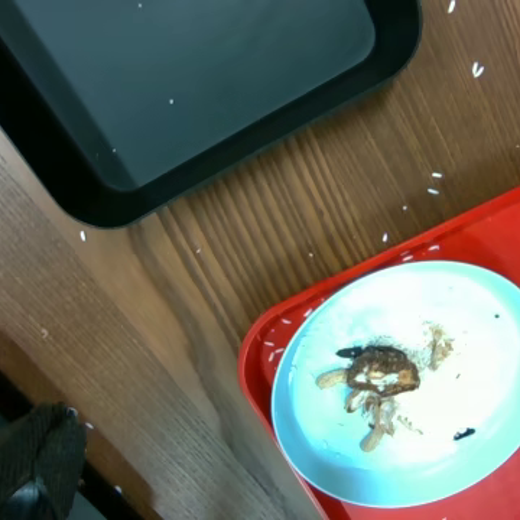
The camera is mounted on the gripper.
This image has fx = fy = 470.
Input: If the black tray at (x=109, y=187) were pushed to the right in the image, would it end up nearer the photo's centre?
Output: yes
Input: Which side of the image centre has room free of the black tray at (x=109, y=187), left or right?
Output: right
